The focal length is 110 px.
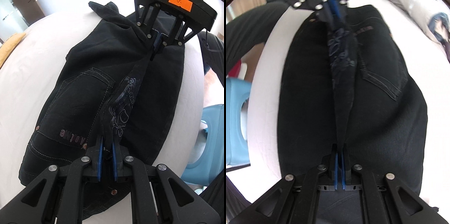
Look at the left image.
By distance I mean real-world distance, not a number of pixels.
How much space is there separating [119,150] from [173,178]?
0.052 meters

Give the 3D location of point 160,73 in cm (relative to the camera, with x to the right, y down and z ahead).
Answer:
(9.6, -7.6, 18.5)

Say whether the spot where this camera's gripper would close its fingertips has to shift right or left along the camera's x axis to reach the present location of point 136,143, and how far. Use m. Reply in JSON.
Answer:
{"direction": "right", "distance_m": 0.042}

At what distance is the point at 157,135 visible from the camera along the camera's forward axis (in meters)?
0.159

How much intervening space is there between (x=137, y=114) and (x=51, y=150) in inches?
5.30

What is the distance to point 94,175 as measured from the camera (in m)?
0.064

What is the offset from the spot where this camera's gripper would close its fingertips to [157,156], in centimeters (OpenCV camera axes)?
(8.0, 3.7, 2.1)

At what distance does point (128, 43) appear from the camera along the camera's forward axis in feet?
0.622

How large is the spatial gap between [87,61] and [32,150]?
0.174 m

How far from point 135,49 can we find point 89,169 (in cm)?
21.0

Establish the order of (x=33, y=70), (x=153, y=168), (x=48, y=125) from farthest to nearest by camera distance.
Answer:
1. (x=33, y=70)
2. (x=48, y=125)
3. (x=153, y=168)

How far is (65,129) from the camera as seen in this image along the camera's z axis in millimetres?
126

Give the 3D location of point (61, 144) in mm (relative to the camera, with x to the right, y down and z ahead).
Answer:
(-66, 42, 122)

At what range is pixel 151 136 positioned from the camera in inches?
6.25

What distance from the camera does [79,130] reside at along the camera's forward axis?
5.18 inches

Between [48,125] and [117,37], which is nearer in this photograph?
[48,125]

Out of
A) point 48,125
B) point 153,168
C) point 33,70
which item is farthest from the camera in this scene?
point 33,70

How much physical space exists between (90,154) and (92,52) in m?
0.175

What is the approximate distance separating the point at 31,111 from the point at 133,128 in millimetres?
239

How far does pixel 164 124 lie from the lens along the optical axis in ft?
0.536

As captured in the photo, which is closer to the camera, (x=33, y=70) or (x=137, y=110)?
(x=137, y=110)

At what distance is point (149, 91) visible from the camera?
17.6 centimetres

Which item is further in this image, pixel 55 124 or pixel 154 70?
pixel 154 70

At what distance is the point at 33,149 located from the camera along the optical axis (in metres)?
0.107

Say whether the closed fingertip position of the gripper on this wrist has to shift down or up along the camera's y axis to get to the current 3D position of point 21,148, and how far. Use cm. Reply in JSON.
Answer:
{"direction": "down", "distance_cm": 6.1}

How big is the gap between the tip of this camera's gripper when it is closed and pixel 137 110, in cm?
6.8

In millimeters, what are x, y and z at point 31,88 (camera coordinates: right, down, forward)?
(-224, -65, 229)
